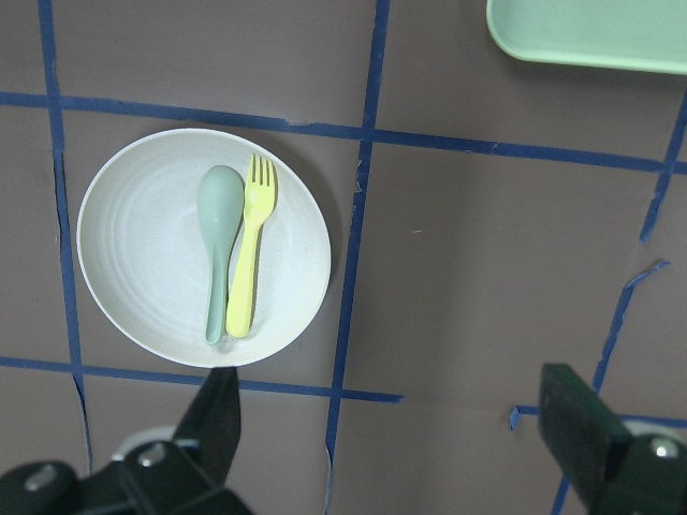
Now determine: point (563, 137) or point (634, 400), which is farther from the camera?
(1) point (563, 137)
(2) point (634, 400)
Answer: 2
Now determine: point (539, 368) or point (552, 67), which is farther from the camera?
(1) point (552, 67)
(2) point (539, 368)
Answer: 2
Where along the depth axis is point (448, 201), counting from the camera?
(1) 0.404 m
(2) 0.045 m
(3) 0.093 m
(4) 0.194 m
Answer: 1
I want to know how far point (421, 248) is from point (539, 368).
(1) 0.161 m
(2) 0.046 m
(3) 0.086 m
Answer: 1
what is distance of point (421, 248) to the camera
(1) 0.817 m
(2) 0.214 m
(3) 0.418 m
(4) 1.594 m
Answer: 3
